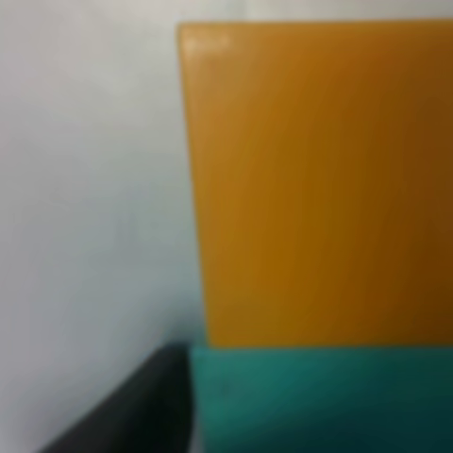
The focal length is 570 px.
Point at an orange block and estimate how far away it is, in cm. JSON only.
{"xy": [362, 150], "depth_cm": 7.4}
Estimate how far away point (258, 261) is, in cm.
8.0
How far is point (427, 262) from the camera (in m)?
0.080
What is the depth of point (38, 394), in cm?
11.5
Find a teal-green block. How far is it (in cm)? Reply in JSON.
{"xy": [360, 400], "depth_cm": 8.8}
